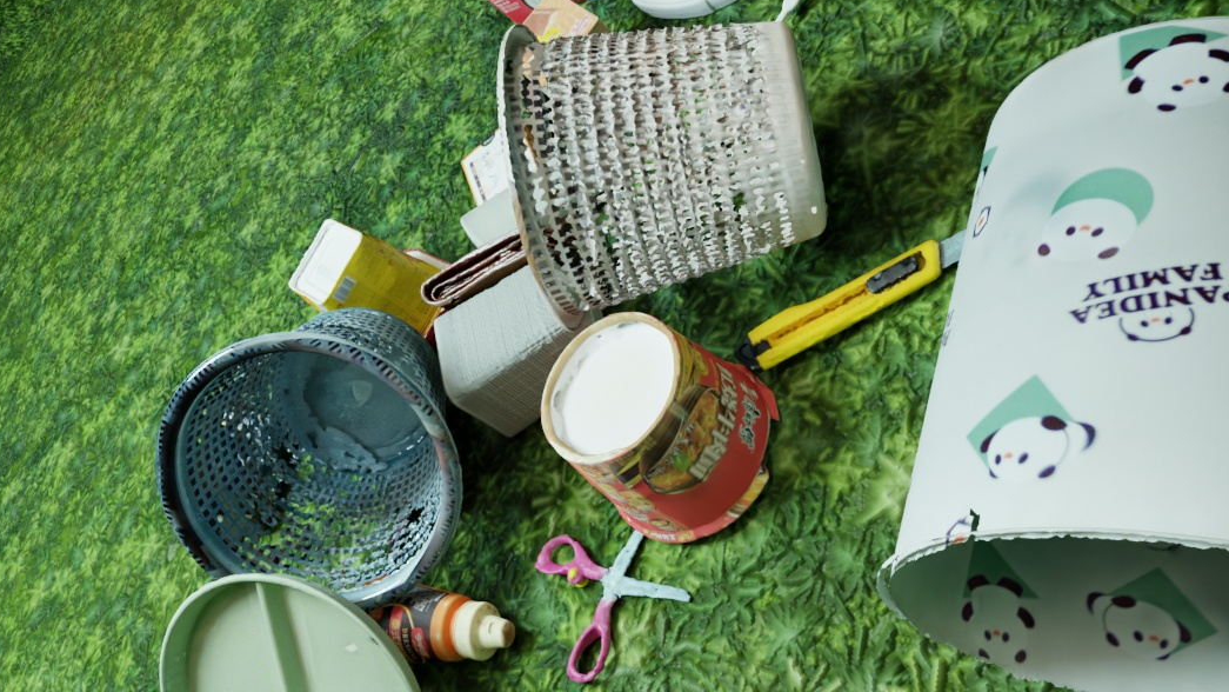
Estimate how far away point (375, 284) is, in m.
0.956
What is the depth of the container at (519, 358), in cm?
86.5
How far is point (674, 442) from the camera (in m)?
0.673
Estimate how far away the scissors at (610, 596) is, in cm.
75.0
